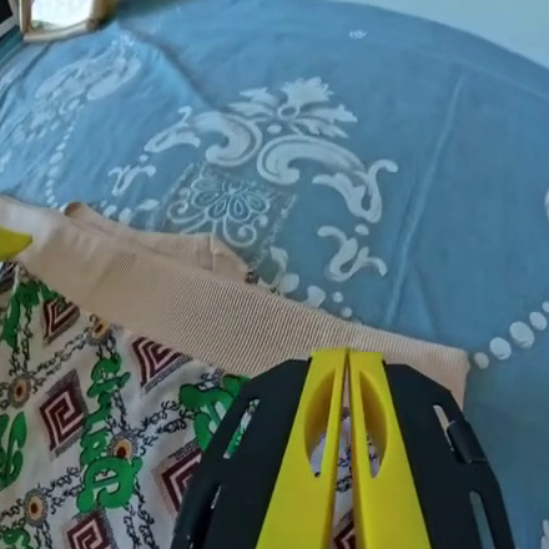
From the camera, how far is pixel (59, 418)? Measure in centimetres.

25.1

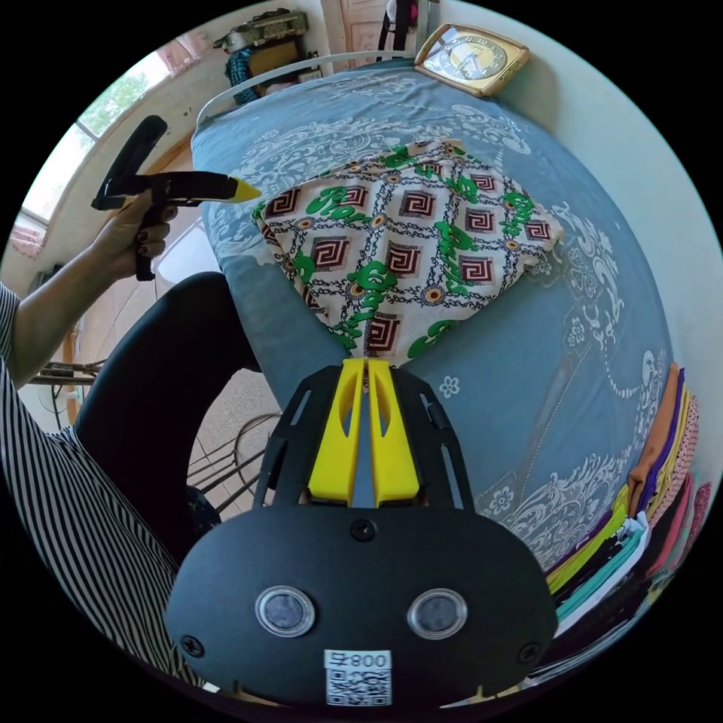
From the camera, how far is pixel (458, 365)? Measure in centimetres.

25.6

